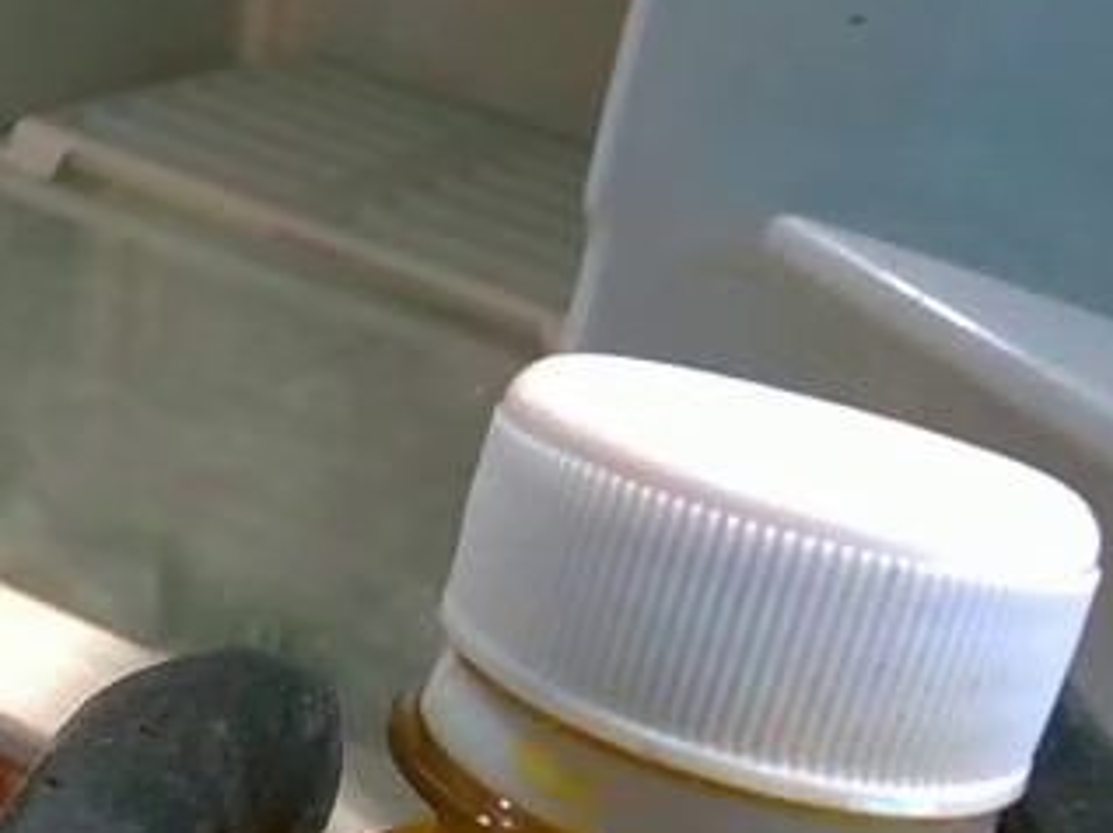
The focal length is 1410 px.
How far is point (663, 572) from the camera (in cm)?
6.1
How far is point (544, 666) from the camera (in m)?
0.07
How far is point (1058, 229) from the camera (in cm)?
27.8
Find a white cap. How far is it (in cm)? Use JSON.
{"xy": [792, 596], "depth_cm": 5.9}
